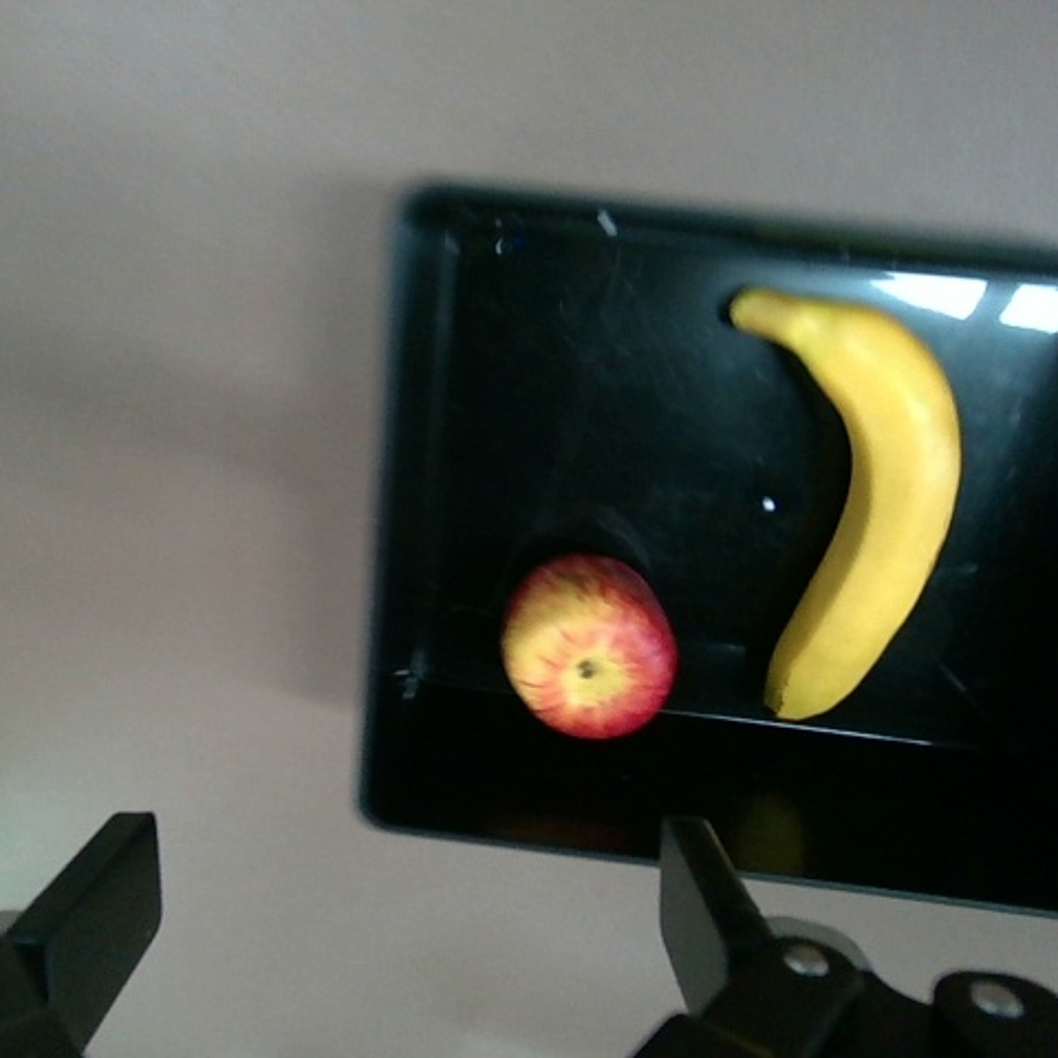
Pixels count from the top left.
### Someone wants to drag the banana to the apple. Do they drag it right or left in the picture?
left

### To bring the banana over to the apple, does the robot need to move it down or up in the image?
down

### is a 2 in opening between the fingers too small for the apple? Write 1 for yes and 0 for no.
1

